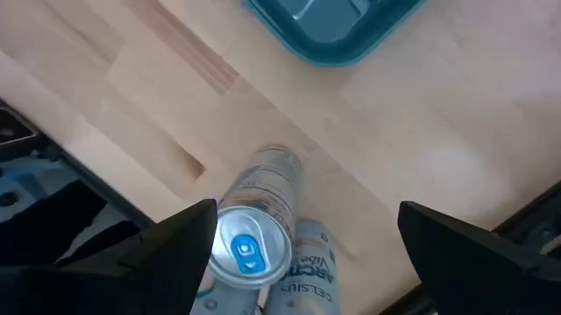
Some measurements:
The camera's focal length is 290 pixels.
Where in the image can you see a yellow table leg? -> no yellow table leg in view
Where in the image do you see a blue-tabbed can, and how far from the camera (in centimetres)? -> x=250, y=231, 14.5 centimeters
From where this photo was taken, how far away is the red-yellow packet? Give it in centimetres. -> red-yellow packet not found
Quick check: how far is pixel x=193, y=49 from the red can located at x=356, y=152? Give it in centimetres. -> red can not visible
